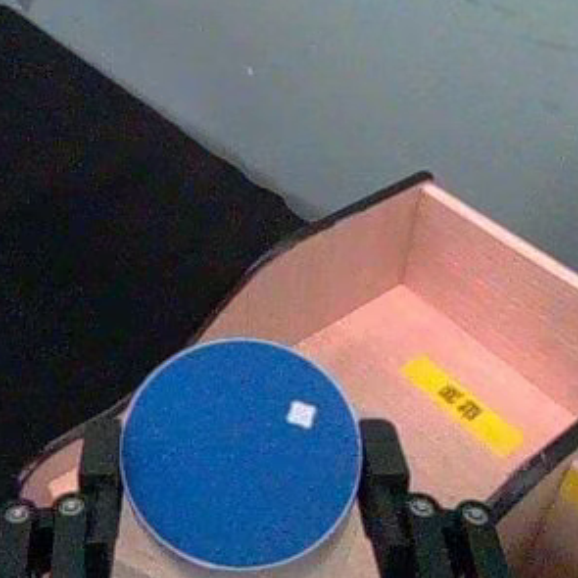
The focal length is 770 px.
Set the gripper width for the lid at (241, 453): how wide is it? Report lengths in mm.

46 mm

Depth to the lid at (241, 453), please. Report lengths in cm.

14.9 cm

